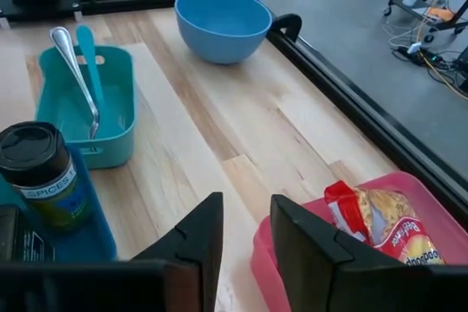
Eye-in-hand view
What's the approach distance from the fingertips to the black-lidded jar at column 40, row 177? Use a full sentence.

Along the gripper's pointing direction, the black-lidded jar at column 40, row 177 lies ahead of the fingertips by 7.8 cm.

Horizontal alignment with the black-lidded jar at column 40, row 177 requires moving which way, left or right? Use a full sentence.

The black-lidded jar at column 40, row 177 lies to the gripper's left.

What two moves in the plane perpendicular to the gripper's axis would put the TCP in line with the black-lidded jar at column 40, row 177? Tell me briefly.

It's 13.5 cm left and 2.5 cm down.

